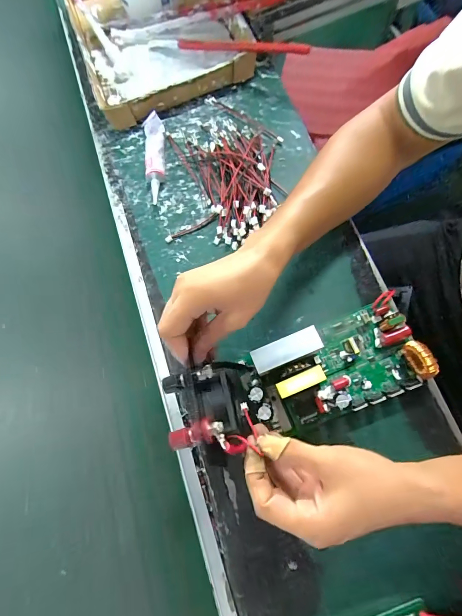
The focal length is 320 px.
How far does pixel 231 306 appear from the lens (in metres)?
0.277

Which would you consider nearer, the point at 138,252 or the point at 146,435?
the point at 138,252

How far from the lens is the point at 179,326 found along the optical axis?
26.7 cm

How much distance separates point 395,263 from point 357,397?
1.066ft

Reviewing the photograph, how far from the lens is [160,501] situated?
0.905 meters

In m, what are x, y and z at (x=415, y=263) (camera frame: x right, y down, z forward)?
(0.321, -0.078, 0.564)

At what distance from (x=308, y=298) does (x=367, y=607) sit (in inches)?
12.02

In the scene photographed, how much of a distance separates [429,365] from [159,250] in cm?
33.1

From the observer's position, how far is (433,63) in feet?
0.951

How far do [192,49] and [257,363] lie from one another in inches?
18.53

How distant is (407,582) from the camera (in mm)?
311

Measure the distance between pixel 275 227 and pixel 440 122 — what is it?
0.177 m

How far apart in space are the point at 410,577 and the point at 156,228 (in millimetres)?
470

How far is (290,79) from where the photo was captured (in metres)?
0.950

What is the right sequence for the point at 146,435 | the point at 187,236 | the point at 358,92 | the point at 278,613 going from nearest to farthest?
1. the point at 278,613
2. the point at 187,236
3. the point at 358,92
4. the point at 146,435

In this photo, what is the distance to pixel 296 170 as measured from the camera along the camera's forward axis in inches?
16.94

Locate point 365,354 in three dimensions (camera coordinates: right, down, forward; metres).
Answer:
(0.148, 0.051, 0.358)

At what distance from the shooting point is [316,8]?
1.701 feet

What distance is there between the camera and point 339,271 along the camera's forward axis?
1.264 feet

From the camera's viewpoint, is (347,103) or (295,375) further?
(347,103)

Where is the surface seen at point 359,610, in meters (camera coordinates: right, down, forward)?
(0.121, 0.285, 0.306)

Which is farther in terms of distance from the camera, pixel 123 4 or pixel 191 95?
pixel 123 4

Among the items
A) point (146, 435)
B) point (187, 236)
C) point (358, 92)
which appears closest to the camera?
point (187, 236)
